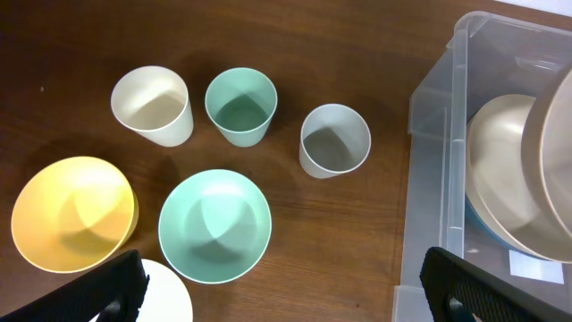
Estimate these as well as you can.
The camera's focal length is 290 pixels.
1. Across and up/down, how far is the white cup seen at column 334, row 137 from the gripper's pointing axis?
right: 6.2 cm; down: 6.6 cm
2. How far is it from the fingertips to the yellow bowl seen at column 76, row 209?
35.4 cm
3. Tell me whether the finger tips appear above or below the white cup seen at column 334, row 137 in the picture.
below
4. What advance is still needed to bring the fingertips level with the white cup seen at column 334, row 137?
28.5 cm
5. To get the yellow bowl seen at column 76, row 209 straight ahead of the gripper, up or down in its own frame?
down
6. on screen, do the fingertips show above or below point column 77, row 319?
above
